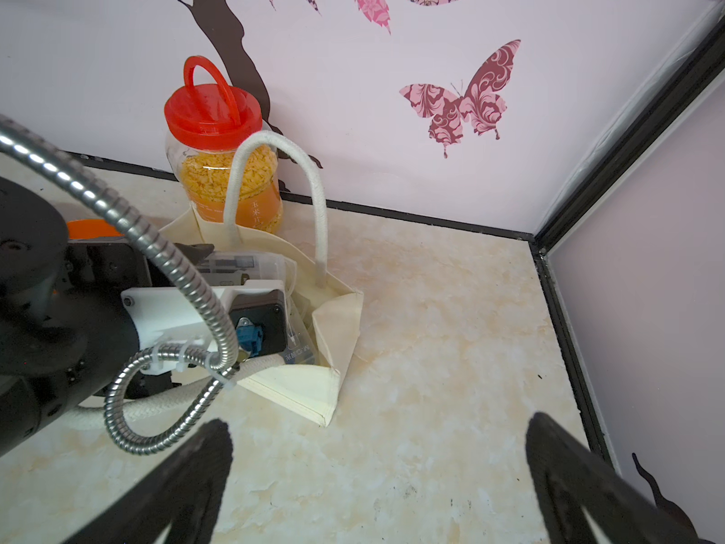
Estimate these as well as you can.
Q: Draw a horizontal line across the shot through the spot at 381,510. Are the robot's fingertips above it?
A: yes
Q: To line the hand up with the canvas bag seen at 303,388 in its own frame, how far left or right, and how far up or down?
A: left: 8.5 cm, then down: 17.9 cm
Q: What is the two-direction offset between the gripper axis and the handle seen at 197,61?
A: left: 21.0 cm, then up: 12.4 cm
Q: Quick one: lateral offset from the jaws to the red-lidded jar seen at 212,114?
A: left: 20.1 cm
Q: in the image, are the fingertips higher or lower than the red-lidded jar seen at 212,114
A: lower
